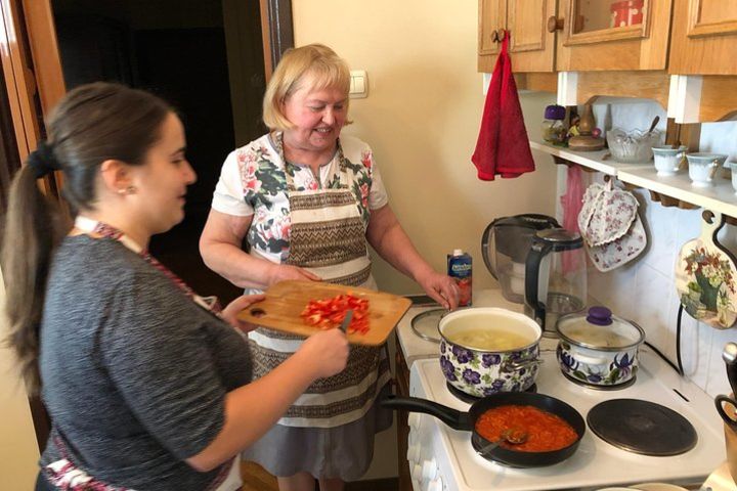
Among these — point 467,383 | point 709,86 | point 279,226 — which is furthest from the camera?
point 279,226

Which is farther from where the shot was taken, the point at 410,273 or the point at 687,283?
the point at 410,273

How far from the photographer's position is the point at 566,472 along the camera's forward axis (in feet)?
3.16

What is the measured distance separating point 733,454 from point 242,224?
1.13 m

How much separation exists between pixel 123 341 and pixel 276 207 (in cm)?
74

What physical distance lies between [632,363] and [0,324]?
1.72 meters

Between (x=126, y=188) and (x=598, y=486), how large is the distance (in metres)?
0.85

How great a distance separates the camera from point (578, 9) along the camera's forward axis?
105cm

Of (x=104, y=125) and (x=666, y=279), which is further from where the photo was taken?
(x=666, y=279)

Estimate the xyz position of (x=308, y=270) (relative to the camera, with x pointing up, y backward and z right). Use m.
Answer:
(-0.06, -1.49, -0.15)

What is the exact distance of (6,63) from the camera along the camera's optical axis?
1.62 meters

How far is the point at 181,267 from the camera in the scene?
4273 mm

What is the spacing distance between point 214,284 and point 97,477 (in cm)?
304

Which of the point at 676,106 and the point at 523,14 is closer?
the point at 676,106

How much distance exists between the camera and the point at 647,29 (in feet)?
2.72

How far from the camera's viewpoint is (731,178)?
1.03 meters

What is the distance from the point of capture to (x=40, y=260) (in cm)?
92

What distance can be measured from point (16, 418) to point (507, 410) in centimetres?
162

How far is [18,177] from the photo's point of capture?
3.02ft

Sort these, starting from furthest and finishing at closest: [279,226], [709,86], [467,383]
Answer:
[279,226] → [467,383] → [709,86]

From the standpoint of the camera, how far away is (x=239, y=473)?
1.18 m

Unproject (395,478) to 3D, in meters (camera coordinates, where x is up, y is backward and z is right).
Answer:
(-0.81, -2.06, 0.09)

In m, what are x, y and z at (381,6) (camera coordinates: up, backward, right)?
(0.67, -1.67, 0.04)
